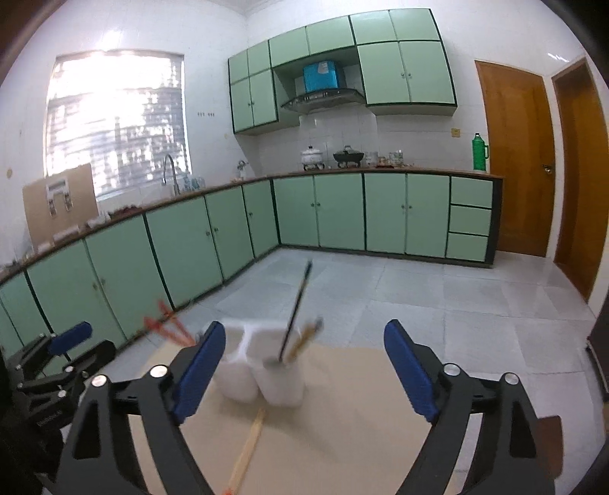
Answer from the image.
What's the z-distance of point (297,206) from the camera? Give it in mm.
2270

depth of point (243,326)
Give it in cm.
33.3

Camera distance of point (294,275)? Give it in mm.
1922

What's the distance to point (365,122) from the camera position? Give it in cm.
209.8

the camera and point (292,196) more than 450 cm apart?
no

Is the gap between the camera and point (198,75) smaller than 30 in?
no

